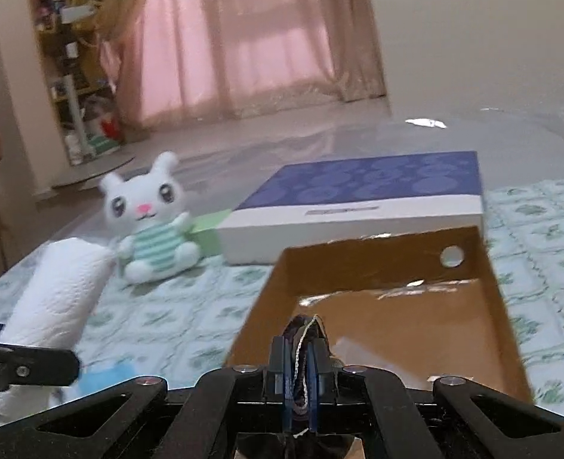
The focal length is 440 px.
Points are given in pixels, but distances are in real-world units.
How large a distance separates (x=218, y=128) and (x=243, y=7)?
61.4 centimetres

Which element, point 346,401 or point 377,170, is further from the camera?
point 377,170

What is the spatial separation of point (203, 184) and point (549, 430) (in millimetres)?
1045

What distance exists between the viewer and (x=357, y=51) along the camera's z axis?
1891 millimetres

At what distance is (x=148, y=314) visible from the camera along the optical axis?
556 mm

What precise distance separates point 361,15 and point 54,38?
1.405 meters

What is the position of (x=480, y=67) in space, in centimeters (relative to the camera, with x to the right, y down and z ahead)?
(60.1, -50.0, 120.9)

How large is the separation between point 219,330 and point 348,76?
5.664ft

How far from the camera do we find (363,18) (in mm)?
1816

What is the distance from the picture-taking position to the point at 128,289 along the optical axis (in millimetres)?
632

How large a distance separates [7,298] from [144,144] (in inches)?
61.12

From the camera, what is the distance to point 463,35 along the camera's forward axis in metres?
1.185

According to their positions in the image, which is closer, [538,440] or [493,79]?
[538,440]

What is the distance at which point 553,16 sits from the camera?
108.8 cm

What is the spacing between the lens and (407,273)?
47.3cm

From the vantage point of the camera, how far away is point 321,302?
0.493m

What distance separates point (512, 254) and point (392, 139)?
25.91 inches

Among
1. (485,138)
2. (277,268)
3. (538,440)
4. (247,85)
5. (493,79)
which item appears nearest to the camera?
(538,440)

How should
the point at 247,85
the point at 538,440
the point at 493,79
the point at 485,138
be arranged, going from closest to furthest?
the point at 538,440 < the point at 485,138 < the point at 493,79 < the point at 247,85

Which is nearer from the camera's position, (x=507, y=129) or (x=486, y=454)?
(x=486, y=454)

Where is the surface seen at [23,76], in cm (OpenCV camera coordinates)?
(-112.7, -67.0, 163.1)

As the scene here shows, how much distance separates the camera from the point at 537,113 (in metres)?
1.075

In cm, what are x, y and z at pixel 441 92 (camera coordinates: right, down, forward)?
(48.6, -42.2, 126.9)
